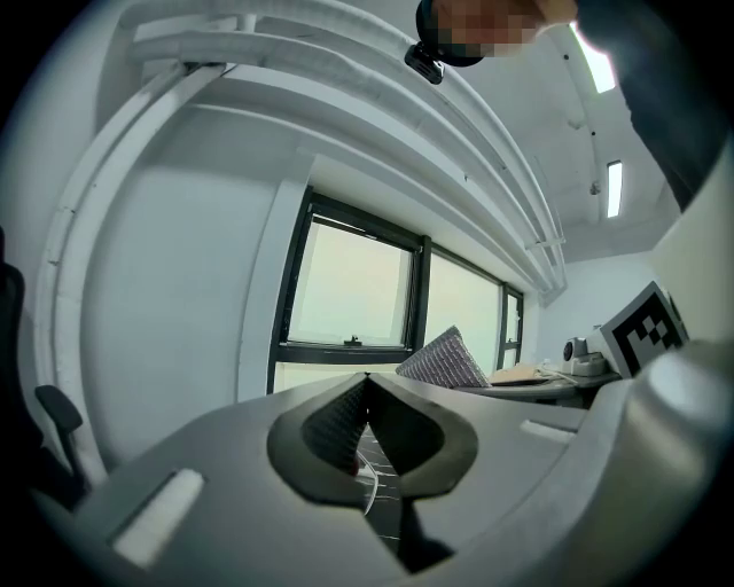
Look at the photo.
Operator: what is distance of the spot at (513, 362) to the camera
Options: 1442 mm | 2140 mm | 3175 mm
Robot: 2140 mm
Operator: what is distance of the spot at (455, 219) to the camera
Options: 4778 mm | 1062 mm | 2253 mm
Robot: 1062 mm
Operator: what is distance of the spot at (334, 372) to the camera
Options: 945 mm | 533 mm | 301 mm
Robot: 945 mm
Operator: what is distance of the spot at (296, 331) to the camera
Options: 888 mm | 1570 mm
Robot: 888 mm
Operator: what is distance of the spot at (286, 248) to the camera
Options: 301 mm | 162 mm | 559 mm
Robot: 559 mm
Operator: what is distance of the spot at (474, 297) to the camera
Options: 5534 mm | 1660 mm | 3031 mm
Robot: 1660 mm
